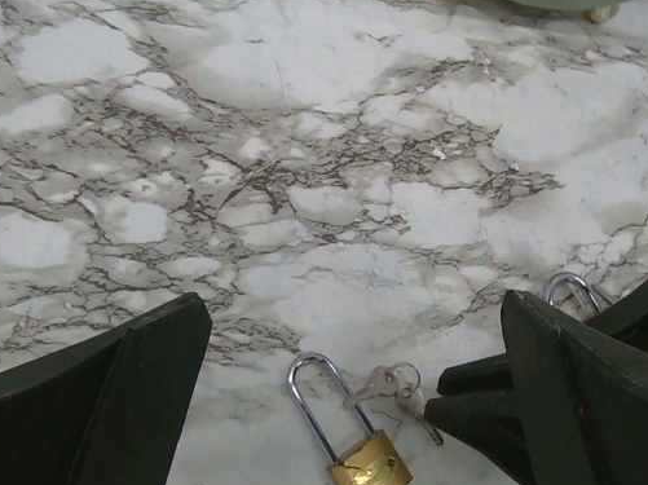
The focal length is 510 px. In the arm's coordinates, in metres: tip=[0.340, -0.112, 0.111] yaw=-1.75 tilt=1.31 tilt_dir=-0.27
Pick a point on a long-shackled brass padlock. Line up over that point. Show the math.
Long-shackled brass padlock: at (369, 472)
Where the gripper would land: (291, 364)
Gap right in the picture: about 0.035 m
Gap up in the picture: about -0.047 m
Picture right, in the arm's axes = (cos(yaw), sin(yaw)) = (cos(-1.75), sin(-1.75)) = (-0.178, -0.984)
Picture up, in the arm's axes = (-sin(yaw), cos(yaw)) = (0.984, -0.178)
Move = gap right * picture right + gap up * picture up = 0.035 * (-0.178, -0.984) + (-0.047) * (0.984, -0.178) = (-0.052, -0.026) m
New position = tip + move = (0.340, -0.112) + (-0.052, -0.026) = (0.288, -0.138) m
Length of the move = sqrt((-0.052)^2 + (-0.026)^2) = 0.058 m
Lined up before moving (within 0.02 m)? 0.058 >= 0.02, so no
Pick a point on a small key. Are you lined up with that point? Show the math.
Small key: at (383, 384)
Where the gripper would land: (291, 364)
Gap right in the picture: about 0.046 m
Gap up in the picture: about -0.007 m
Picture right, in the arm's axes = (cos(yaw), sin(yaw)) = (cos(-1.75), sin(-1.75)) = (-0.178, -0.984)
Picture up, in the arm's axes = (-sin(yaw), cos(yaw)) = (0.984, -0.178)
Move = gap right * picture right + gap up * picture up = 0.046 * (-0.178, -0.984) + (-0.007) * (0.984, -0.178) = (-0.015, -0.044) m
New position = tip + move = (0.340, -0.112) + (-0.015, -0.044) = (0.325, -0.156) m
Length of the move = sqrt((-0.015)^2 + (-0.044)^2) = 0.046 m
Lined up (within 0.02 m)? 0.046 >= 0.02, so no
